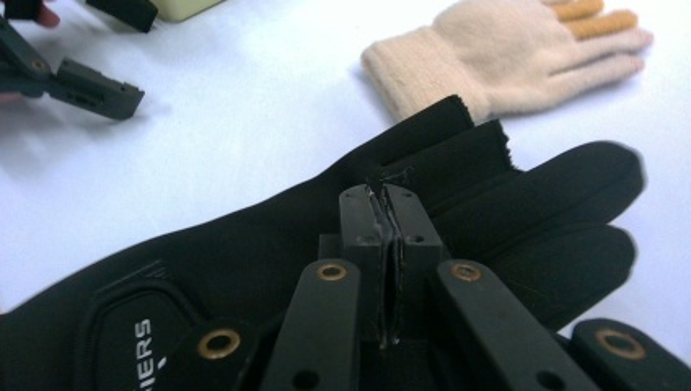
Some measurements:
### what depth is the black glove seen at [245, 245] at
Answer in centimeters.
15.5

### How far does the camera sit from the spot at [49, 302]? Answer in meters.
0.118

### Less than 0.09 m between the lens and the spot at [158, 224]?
no

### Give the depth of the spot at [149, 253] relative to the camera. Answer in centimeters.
14.1

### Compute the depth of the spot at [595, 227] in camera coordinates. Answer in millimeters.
142

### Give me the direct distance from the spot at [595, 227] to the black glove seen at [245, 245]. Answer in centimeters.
14.6

